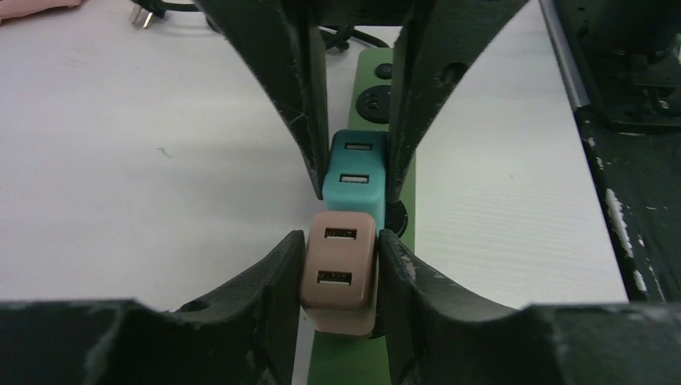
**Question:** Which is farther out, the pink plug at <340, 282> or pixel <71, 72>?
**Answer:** Pixel <71, 72>

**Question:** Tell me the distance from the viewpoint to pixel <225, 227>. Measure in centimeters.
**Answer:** About 22.6 cm

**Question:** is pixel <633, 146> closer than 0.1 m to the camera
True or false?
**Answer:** False

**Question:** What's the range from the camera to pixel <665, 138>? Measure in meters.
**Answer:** About 0.241 m

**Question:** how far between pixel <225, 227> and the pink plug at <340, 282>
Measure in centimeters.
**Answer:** About 13.0 cm

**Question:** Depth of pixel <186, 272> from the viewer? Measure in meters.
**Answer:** About 0.210 m

